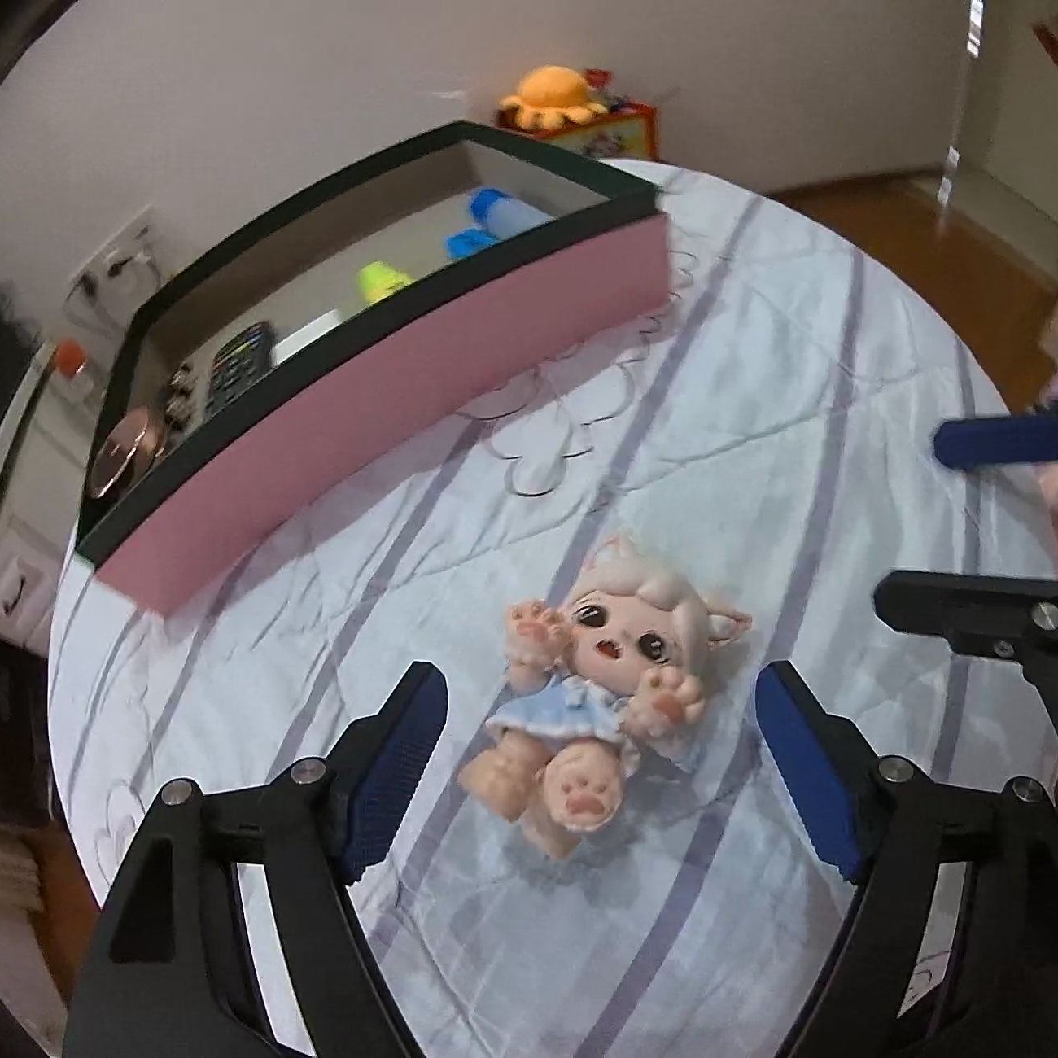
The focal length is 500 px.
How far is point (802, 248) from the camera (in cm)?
22.3
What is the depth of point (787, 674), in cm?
10.3
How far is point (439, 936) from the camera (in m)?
0.102
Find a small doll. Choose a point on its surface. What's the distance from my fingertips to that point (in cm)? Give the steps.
Where the fingertips would meet: pixel (596, 666), depth ≈ 13.1 cm
Small doll: pixel (601, 674), depth ≈ 10.6 cm
Ahead = object depth − fingertip depth = 10.6 − 13.1 = -2.5 cm
Right of the fingertips ≈ 0.1 cm
Down from the fingertips ≈ -0.5 cm
Distance = √(ahead² + right² + down²) = √((-2.5)² + 0.1² + (-0.5)²) = 2.6 cm
